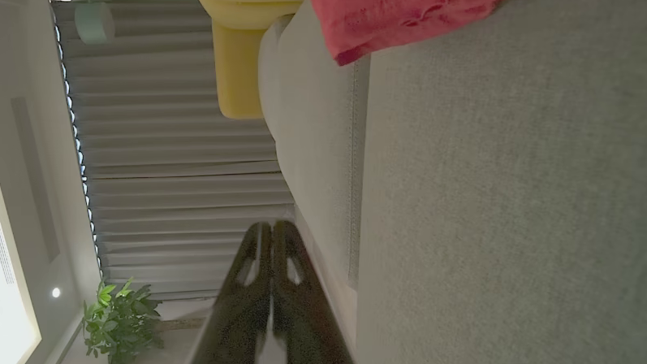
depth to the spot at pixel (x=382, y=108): 33.1 centimetres.
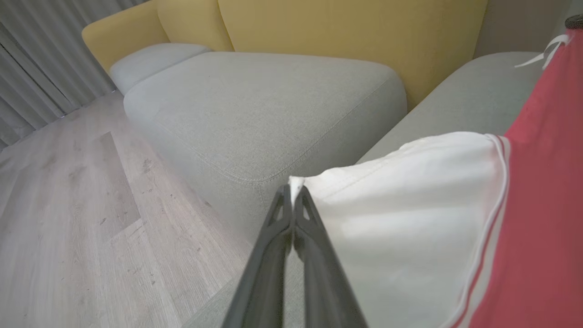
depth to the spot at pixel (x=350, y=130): 48.0 centimetres.
